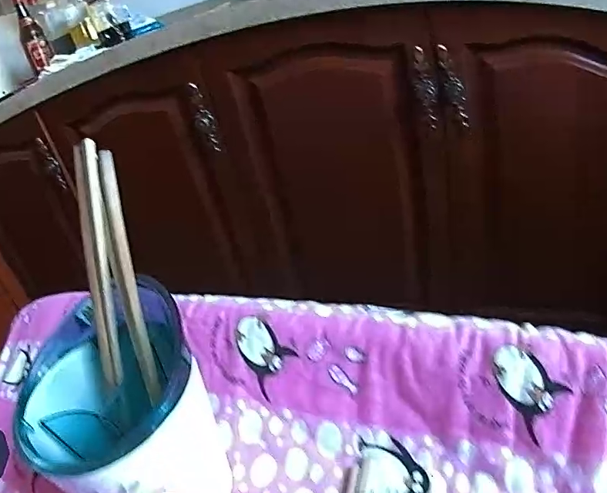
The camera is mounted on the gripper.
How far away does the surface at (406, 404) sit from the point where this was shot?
The distance between the lens and the surface at (406, 404) is 0.298 metres.
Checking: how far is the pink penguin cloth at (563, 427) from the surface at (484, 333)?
The distance of the pink penguin cloth at (563, 427) from the surface at (484, 333) is about 0.082 metres.
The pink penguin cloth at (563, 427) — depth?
The range from the camera to the pink penguin cloth at (563, 427) is 0.253 metres.
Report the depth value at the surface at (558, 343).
The camera is separated from the surface at (558, 343) by 0.277 metres.
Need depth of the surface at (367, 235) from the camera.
The distance from the camera to the surface at (367, 235) is 0.950 metres.
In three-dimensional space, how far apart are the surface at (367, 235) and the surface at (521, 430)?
Going straight from the surface at (367, 235) to the surface at (521, 430) covers 0.700 metres.
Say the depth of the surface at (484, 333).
The surface at (484, 333) appears at a camera distance of 0.299 metres.
